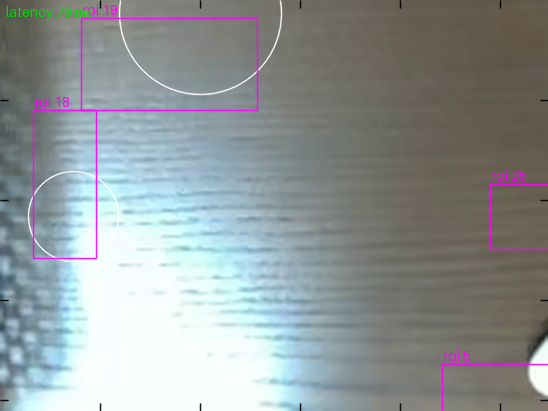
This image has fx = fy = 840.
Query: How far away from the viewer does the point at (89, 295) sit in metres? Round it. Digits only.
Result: 0.32
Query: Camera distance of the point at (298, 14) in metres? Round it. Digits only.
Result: 0.29
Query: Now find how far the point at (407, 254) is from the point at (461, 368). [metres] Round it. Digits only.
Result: 0.05
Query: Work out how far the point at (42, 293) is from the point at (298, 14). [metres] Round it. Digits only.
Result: 0.14
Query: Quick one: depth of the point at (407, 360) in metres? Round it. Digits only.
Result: 0.33
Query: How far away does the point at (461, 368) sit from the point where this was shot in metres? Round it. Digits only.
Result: 0.33
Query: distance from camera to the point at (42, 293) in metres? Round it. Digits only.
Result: 0.32
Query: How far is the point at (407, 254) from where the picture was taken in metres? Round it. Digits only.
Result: 0.32
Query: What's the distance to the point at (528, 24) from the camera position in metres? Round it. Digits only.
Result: 0.29
